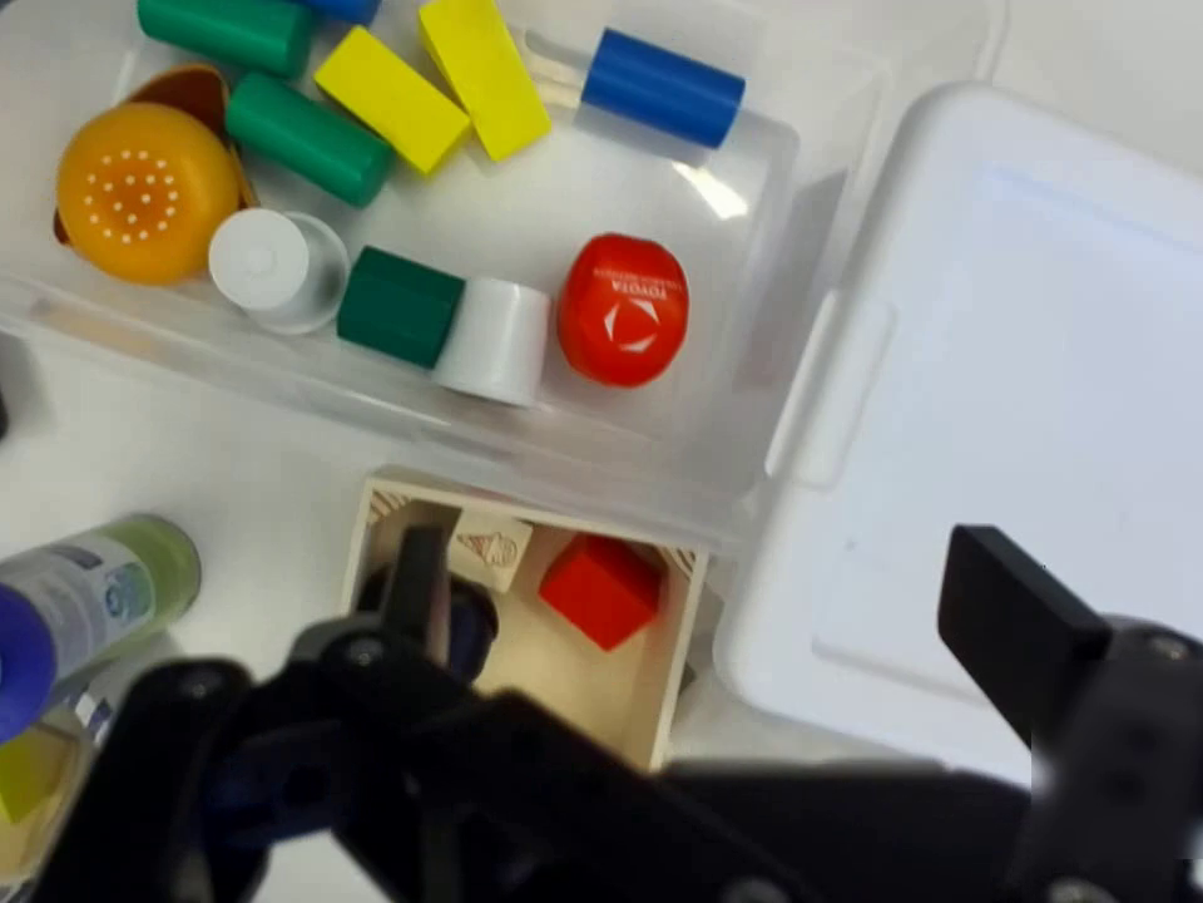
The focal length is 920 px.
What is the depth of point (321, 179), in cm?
34.8
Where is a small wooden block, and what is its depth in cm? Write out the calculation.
Position in the image: (491, 537)
Endpoints: (452, 534), (521, 560)
Span in the image = √((521 - 452)² + (560 - 534)²) = 74 px
Real span ≈ 3.1 cm
Depth = focal length × real span / span in the image = 920 × 3.1 / 74 = 38.5 cm
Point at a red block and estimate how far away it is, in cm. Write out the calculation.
Position in the image: (603, 581)
Endpoints: (562, 552), (647, 624)
Span in the image = √((647 - 562)² + (624 - 552)²) = 111 px
Real span ≈ 4.6 cm
Depth = focal length × real span / span in the image = 920 × 4.6 / 111 = 38.1 cm
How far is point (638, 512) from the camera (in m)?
0.393
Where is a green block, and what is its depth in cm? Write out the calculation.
Position in the image: (402, 296)
Endpoints: (347, 289), (451, 326)
Span in the image = √((451 - 347)² + (326 - 289)²) = 110 px
Real span ≈ 4.2 cm
Depth = focal length × real span / span in the image = 920 × 4.2 / 110 = 35.1 cm
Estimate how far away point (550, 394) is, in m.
0.393
